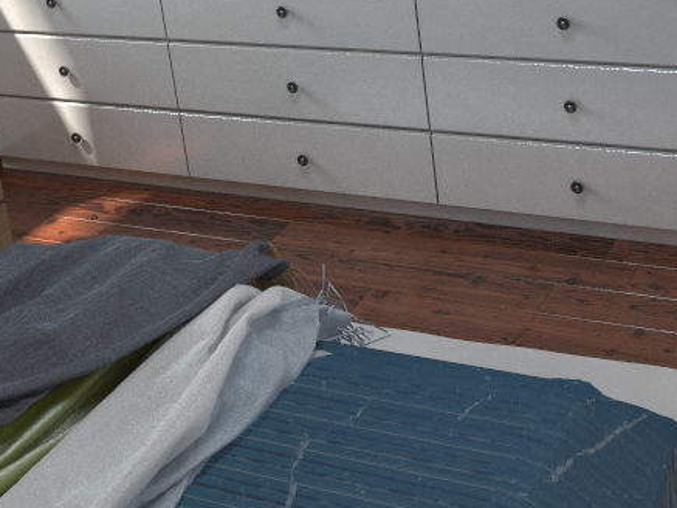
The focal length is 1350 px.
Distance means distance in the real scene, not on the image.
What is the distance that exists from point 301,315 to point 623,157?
1.06 m

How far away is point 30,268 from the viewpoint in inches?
105

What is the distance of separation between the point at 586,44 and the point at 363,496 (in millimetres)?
1404

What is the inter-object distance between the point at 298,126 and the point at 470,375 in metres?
1.39

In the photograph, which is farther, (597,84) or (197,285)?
(597,84)

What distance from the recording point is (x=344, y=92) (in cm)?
354

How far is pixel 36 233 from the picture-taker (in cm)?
386

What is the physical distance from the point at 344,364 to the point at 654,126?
3.64 feet

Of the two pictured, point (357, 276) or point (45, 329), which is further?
point (357, 276)

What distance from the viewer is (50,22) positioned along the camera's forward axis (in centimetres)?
390

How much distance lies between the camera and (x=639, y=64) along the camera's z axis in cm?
314

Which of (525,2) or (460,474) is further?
(525,2)

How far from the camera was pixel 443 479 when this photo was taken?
7.17ft

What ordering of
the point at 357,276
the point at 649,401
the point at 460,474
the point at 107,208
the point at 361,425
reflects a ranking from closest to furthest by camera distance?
1. the point at 460,474
2. the point at 361,425
3. the point at 649,401
4. the point at 357,276
5. the point at 107,208

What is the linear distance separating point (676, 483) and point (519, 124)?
1.21m

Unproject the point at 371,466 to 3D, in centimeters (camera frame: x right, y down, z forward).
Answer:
(5, 32, 223)

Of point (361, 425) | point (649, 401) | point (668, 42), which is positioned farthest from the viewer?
point (668, 42)

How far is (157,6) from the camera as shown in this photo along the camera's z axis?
3.69 m

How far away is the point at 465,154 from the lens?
136 inches

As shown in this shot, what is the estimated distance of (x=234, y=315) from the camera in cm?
253

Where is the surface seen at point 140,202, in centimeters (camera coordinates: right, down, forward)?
(-57, -15, 395)

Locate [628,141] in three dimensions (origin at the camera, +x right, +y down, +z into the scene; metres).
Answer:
(0.69, -0.26, 3.23)

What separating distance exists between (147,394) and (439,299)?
41.5 inches
